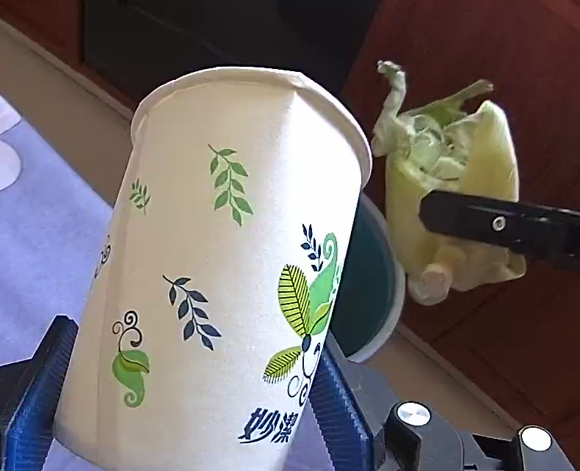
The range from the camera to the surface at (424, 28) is 49.2 cm.
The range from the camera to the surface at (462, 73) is 50.1 cm.
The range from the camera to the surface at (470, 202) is 17.4 cm.
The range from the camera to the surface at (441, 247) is 19.6 cm.
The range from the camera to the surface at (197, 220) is 8.4 cm.
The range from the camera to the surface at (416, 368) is 84.1 cm.
